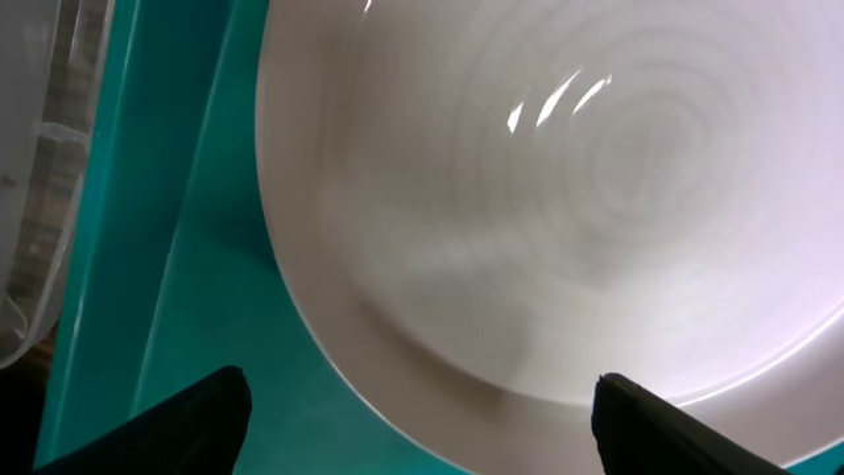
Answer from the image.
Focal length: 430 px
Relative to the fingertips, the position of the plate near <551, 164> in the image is higher.
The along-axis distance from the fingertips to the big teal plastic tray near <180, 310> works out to 3 centimetres.
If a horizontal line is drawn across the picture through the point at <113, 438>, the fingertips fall above it.
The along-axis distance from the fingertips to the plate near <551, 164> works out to 4 centimetres.
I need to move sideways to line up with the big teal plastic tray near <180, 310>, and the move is 7 centimetres left.
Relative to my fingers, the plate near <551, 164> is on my right.
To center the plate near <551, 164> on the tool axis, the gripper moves 3 centimetres right and 4 centimetres up.
